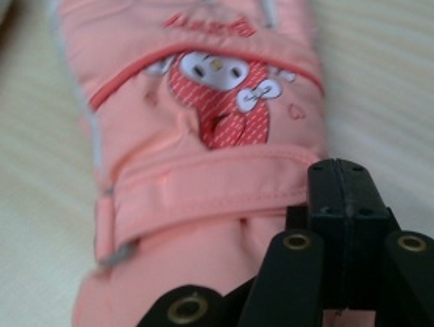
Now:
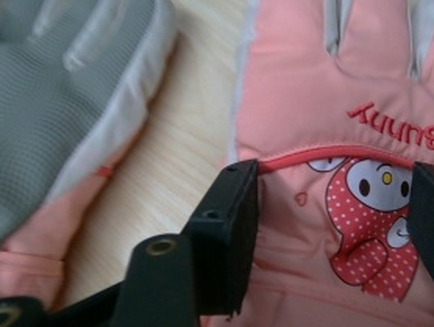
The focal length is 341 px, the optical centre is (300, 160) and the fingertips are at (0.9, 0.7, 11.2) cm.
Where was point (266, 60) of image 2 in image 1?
[76, 13]
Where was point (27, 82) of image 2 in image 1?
out of view
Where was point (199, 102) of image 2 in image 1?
[37, 57]
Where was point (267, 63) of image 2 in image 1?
[78, 14]
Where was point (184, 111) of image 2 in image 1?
[25, 65]
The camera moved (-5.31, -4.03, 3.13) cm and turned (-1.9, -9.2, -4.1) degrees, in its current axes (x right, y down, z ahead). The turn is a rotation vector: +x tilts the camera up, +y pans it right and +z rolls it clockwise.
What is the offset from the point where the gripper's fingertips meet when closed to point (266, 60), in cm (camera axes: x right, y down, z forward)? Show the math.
Same point in image 1: (76, 13)
Lens distortion: small
Without the rotation = (76, 13) rotated by (1.9, 9.2, 4.1) degrees = (155, 0)
Shift in x = 155 - 266 = -111 px
Pixels from centre = 155 - 300 = -145 px
Depth = (focal length × move right - pixels from centre × move ahead) / shift = (341 × (-5.31) - (-145) × 3.13) / (-111) = (-1810.71 - (-453.85)) / (-111) = -1356.86 / (-111) = 12.2 cm
Right of the camera = (x - centre x) × depth / focal length = (266 - 300) × 12.2 / 341 = -1.2 cm
Down from the camera = (y - centre y) × depth / focal length = (60 - 160) × 12.2 / 341 = -3.6 cm
From the fingertips = (right, down, depth) - fingertips = (-1.2, -3.6, 12.2) - (0.9, 0.7, 11.2) = (-2.1, -4.3, 1.0) cm
Would closing now pinch that exact spot? no
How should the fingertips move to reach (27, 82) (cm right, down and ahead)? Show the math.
Same point in image 1: out of view, so can't triangulate
Depth ≈ 14.4 cm
Right of the camera ≈ -11.7 cm
Down from the camera ≈ -3.4 cm
From the fingertips = (right, down, depth) - fingertips = (-11.7, -3.4, 14.4) - (0.9, 0.7, 11.2) = (-12.6, -4.1, 3.2) cm
Would closing now pinch that exact spot? no
